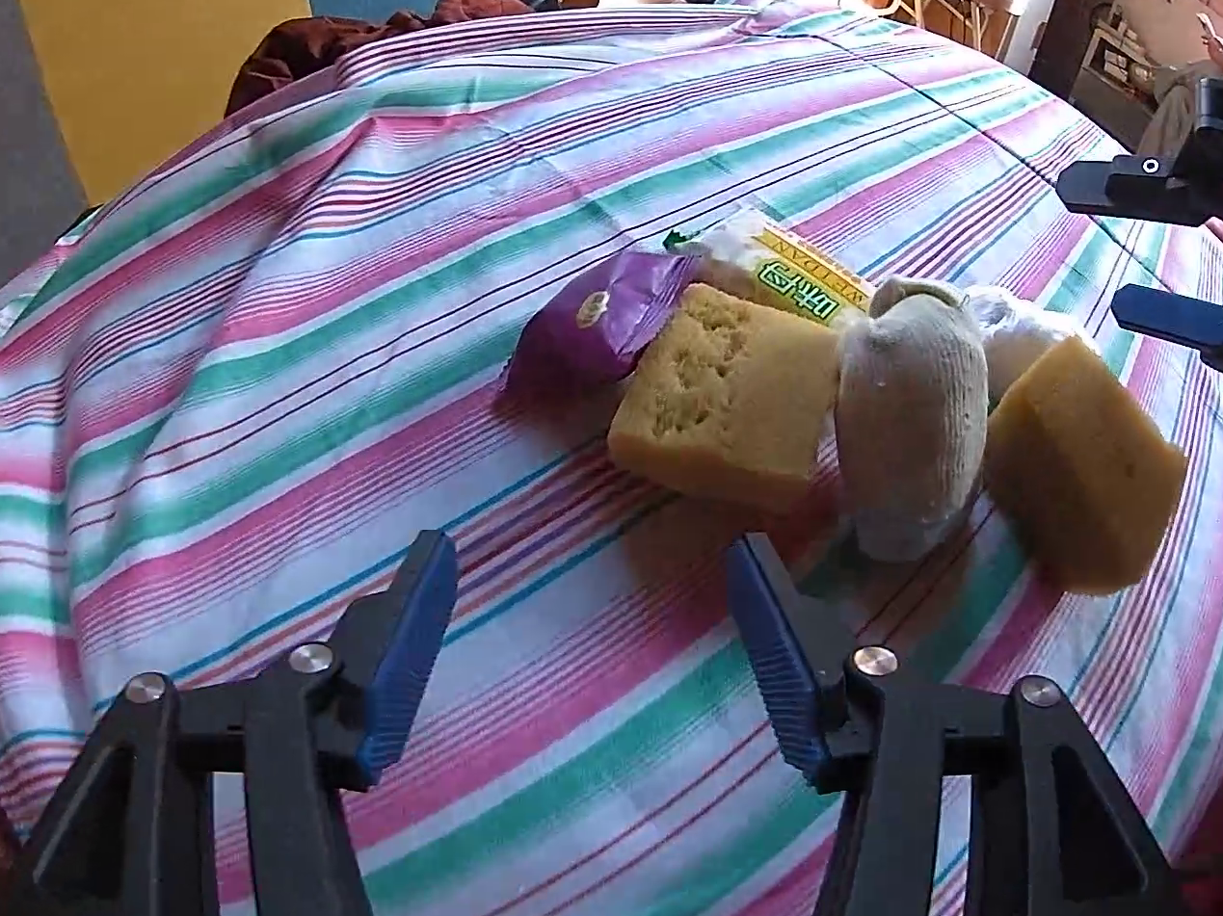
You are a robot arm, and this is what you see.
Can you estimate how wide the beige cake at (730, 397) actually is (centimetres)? Something like 5.7 cm.
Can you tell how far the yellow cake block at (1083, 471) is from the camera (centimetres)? Roughly 13.3 cm.
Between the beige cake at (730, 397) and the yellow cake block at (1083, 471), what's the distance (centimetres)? Best guess: 11.8 cm.
